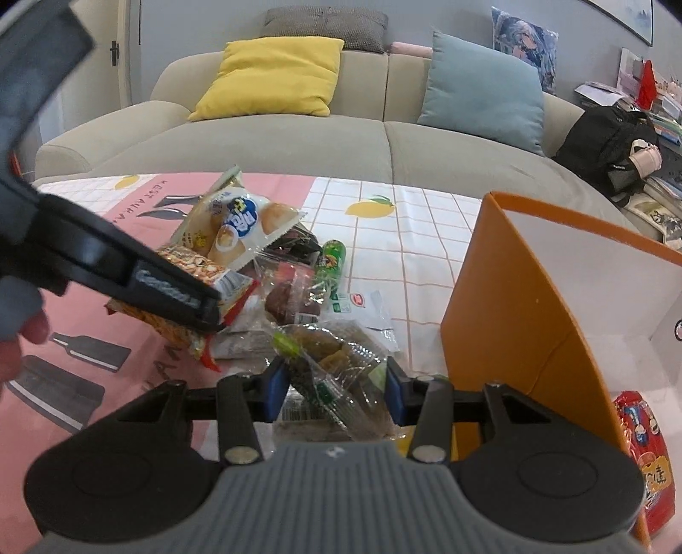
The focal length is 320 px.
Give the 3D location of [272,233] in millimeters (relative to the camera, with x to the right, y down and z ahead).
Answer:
(-56, -46, 266)

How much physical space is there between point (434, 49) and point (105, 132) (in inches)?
43.65

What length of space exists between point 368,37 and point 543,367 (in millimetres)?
1269

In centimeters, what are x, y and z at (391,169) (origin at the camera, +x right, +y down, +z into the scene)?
(10.0, -22.4, 57.2)

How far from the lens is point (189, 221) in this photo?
0.262 meters

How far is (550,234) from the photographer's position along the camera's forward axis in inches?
7.02

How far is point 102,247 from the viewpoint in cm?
9.8

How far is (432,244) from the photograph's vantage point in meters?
0.341

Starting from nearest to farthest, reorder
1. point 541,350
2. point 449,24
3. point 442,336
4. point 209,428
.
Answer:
point 541,350
point 209,428
point 442,336
point 449,24

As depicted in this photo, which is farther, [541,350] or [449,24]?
[449,24]

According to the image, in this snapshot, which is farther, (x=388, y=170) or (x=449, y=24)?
(x=449, y=24)

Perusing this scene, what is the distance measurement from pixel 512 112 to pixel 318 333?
1.082 m

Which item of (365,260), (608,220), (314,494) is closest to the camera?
(314,494)

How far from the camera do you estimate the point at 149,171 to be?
1.688 ft

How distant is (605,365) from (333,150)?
57.6 centimetres

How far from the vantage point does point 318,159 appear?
0.553 meters

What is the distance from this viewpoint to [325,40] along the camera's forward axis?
862mm

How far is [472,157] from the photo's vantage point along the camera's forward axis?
645 millimetres

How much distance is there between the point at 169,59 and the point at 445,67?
124.0 cm

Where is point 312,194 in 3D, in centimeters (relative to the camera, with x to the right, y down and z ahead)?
(-3.5, -12.8, 42.6)

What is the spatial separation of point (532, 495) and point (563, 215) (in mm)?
194

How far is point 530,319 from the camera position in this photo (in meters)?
0.113

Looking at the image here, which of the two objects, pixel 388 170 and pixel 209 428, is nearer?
pixel 209 428
